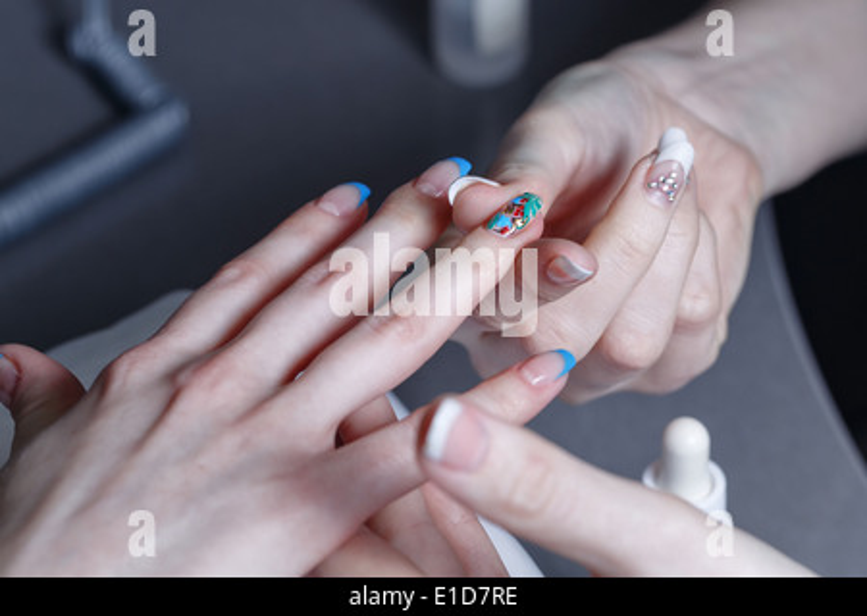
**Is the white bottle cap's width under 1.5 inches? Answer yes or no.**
yes

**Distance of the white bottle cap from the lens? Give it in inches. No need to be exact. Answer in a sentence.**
It's about 16 inches away.

